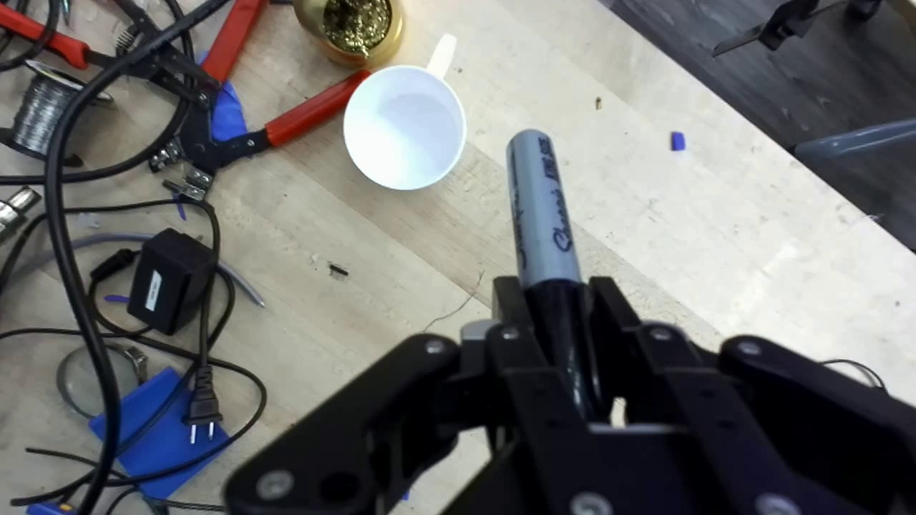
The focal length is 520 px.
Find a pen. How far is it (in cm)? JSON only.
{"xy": [542, 207], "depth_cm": 18.4}
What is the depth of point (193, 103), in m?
0.374
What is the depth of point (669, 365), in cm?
11.2
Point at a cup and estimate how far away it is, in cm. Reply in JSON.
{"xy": [404, 129], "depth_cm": 32.5}
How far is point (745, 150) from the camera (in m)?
0.392
